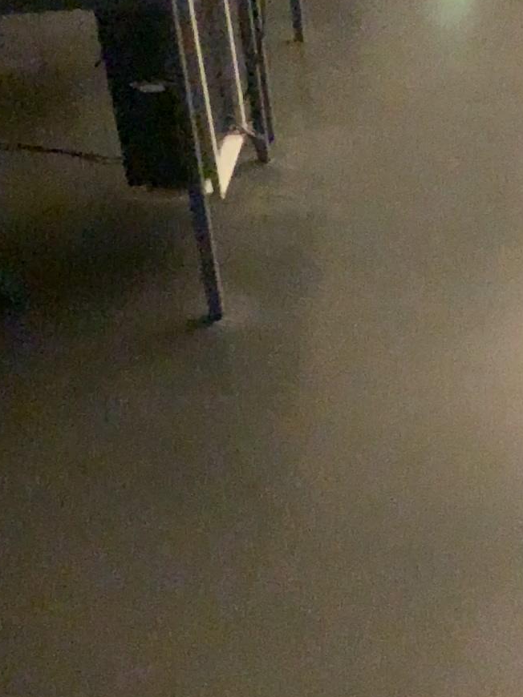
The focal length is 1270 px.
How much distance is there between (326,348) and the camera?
8.22ft

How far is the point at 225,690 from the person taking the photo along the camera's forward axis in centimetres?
179

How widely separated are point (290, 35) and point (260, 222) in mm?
1204

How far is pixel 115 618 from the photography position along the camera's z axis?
6.36 ft

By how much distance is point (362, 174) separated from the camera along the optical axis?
314cm

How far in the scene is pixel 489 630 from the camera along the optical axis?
183 centimetres

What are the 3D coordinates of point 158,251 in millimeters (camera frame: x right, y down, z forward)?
(-238, -224, 2949)

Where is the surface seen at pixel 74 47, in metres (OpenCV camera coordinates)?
(-0.61, -0.98, 4.13)

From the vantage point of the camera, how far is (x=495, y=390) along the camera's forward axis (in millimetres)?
2319

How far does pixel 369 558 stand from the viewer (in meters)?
1.99

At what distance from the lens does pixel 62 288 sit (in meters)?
2.84

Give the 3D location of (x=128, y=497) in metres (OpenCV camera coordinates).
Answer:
(-0.23, 0.25, 2.18)

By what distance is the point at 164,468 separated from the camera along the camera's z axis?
2240mm
